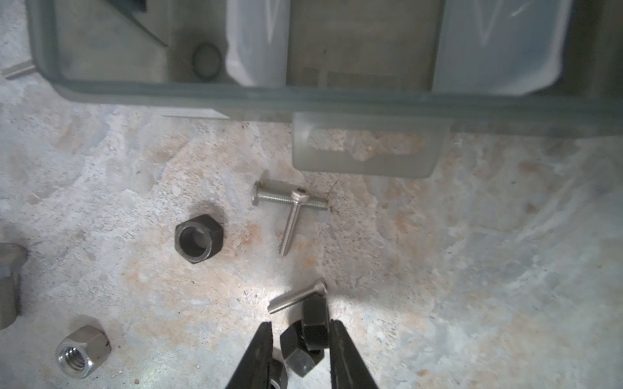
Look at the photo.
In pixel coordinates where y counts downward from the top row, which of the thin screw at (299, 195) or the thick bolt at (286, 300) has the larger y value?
the thick bolt
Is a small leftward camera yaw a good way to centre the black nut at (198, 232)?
yes
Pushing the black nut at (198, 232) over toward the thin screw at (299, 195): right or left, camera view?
right
